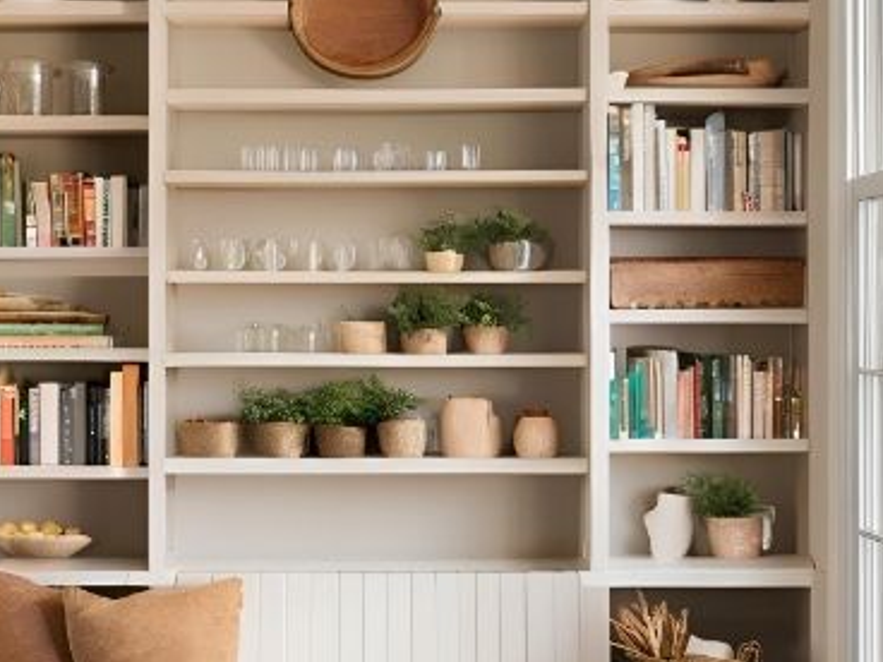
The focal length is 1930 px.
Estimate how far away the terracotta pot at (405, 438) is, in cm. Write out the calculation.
Endpoints: (377, 435), (428, 435)
Actual size ≈ 12.5 cm
Size in pixels = 428 − 377 = 51 px
Depth = focal length × actual size / size in pixels = 1930 × 12.5 / 51 = 473.0 cm
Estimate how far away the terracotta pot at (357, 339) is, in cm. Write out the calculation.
Endpoints: (333, 337), (387, 337)
Actual size ≈ 13.3 cm
Size in pixels = 387 − 333 = 54 px
Depth = focal length × actual size / size in pixels = 1930 × 13.3 / 54 = 475.4 cm
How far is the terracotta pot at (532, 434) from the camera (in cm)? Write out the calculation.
Endpoints: (535, 409), (535, 460)
Actual size ≈ 12.4 cm
Size in pixels = 460 − 409 = 51 px
Depth = focal length × actual size / size in pixels = 1930 × 12.4 / 51 = 469.3 cm
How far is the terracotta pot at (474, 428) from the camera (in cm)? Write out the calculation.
Endpoints: (439, 429), (501, 429)
Actual size ≈ 15.5 cm
Size in pixels = 501 − 439 = 62 px
Depth = focal length × actual size / size in pixels = 1930 × 15.5 / 62 = 482.5 cm
